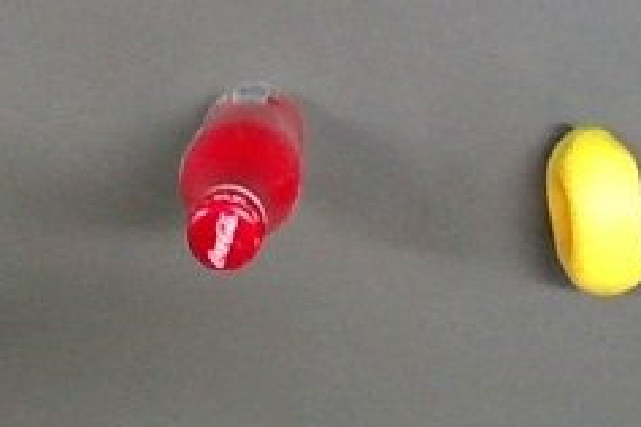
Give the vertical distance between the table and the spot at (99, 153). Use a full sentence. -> Measured up from the table, the spot at (99, 153) is at 0.0 inches.
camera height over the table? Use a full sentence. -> The lens's height over the table is 21.3 inches.
